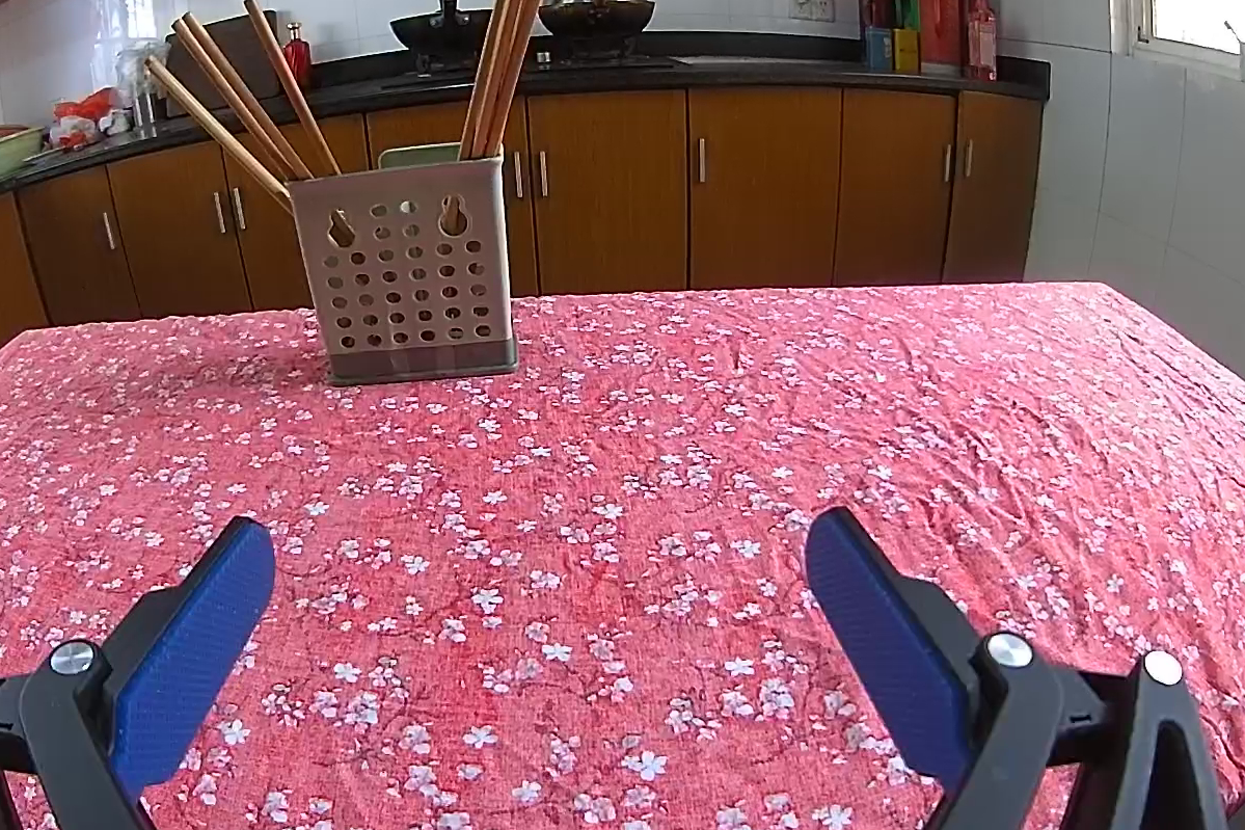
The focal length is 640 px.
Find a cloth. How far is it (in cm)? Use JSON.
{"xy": [540, 730], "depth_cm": 18.6}
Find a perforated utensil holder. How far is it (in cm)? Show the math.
Position in the image: (413, 299)
Endpoints: (308, 281), (507, 264)
Apparent size = sqrt((507 - 308)^2 + (281 - 264)^2) = 200 px
True size ≈ 12.5 cm
Distance from the camera = focal length * true size / apparent size = 640 * 12.5 / 200 = 40.0 cm
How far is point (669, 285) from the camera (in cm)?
157.0
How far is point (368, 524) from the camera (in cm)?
28.5
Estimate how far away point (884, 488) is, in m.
0.279
